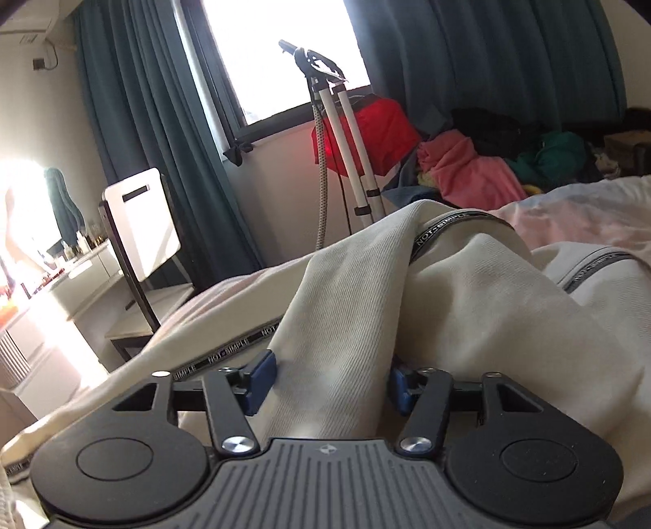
<question>camera distance: the white chair seen at (143, 228) less than the spot at (292, 321)? Answer yes or no.</question>
<answer>no</answer>
<question>camera distance: the spot at (272, 226) less than the spot at (449, 79)? Answer yes or no.</question>
<answer>no</answer>
<question>camera distance: the spot at (383, 311) less than the spot at (462, 175)? Answer yes or no.</question>
<answer>yes</answer>
<question>camera distance: the spot at (533, 179) less than the spot at (387, 136)? Answer yes or no.</question>
<answer>yes</answer>
<question>Taking depth into account, what's the distance between the white chair seen at (143, 228) and the spot at (272, 226)?</question>
<answer>approximately 29.1 in</answer>
<question>Based on this photo, what's the distance between the spot at (533, 179) and the spot at (387, 136)?</question>
<answer>approximately 21.1 in</answer>
<question>The spot at (449, 79) from the spot at (383, 311), distance?</question>
<answer>approximately 56.0 in</answer>
